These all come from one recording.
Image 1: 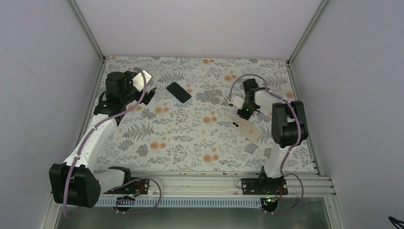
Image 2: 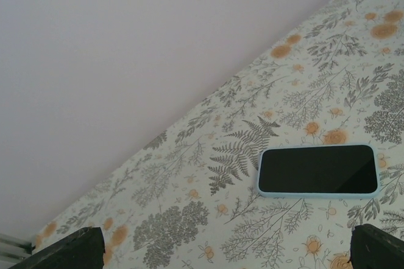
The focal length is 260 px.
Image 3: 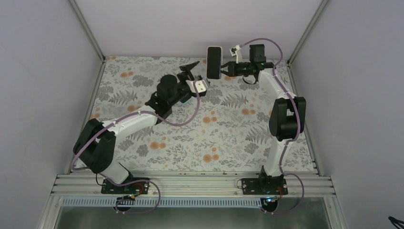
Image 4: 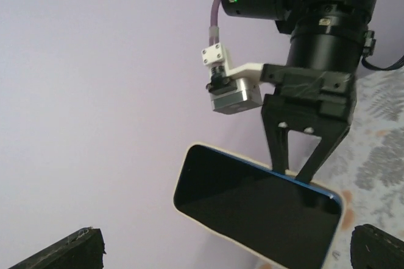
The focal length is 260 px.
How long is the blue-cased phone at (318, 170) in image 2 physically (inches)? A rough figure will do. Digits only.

6

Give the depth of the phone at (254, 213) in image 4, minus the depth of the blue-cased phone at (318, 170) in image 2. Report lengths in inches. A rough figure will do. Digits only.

-5

